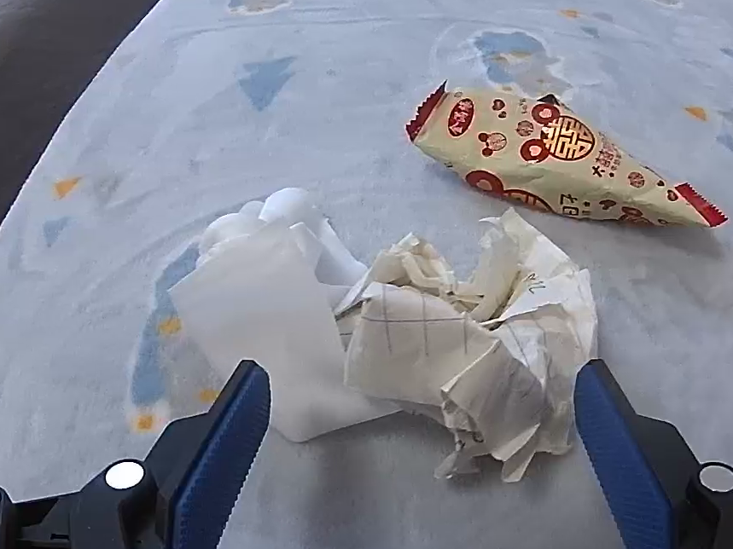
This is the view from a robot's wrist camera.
- Planning a pinch grasp on the cream-and-red snack wrapper: how wide is it? Answer in a sentence.
- It's about 1.5in across.
- Can you measure the cream-and-red snack wrapper at (566,158) to the white tissue at (265,297)? Answer in a sentence.
- The distance is about 4.8in.
- Quick one: depth of the white tissue? Answer in a sentence.
- It's roughly 5.4in from the lens.
- Could you estimate how far the crumpled paper ball is from the camera? Tell me briefly.
- Maybe 4.2in.
